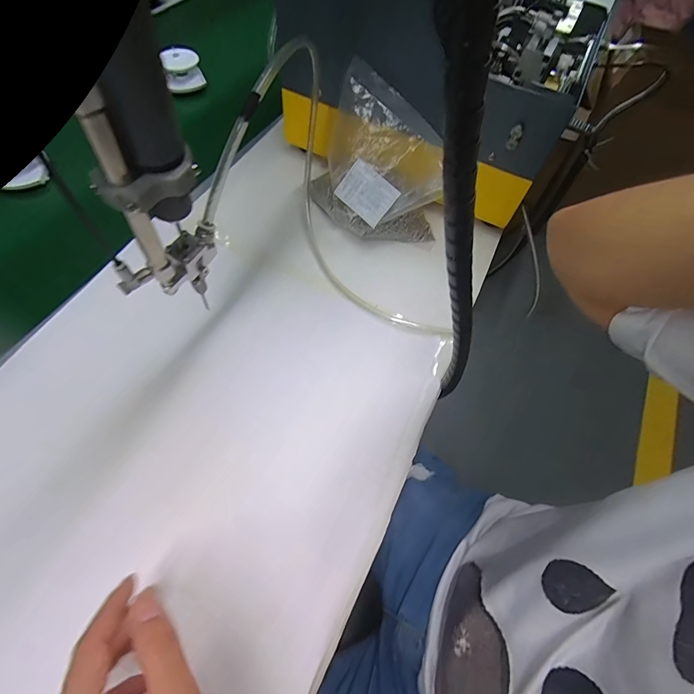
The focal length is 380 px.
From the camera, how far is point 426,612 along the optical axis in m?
0.393

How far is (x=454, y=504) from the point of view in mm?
471

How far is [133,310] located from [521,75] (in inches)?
19.39

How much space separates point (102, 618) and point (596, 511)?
1.082 ft

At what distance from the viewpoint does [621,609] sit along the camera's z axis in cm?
25.2

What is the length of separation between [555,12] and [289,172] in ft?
1.165

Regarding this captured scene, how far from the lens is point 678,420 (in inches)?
12.60

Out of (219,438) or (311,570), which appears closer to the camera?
(311,570)

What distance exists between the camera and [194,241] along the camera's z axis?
292 millimetres

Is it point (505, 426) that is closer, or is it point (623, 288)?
point (623, 288)

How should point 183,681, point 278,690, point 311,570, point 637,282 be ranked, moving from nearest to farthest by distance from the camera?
point 183,681 < point 637,282 < point 278,690 < point 311,570

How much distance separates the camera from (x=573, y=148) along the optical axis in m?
0.571

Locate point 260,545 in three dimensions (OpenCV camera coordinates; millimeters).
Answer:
(-92, 211, 401)

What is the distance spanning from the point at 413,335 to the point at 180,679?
33.8 centimetres

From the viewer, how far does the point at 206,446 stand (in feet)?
1.419

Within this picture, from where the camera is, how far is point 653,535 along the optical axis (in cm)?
23.3

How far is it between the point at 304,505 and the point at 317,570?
0.218ft

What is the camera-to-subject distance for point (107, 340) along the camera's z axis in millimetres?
417

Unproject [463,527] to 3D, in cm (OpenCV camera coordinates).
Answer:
(13.8, 21.4, 44.8)

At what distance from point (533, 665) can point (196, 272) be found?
0.397 metres

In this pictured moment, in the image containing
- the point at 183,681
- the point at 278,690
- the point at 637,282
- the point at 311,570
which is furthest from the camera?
the point at 311,570

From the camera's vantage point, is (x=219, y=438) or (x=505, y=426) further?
(x=505, y=426)

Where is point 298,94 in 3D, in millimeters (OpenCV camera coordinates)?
(-61, -318, 477)
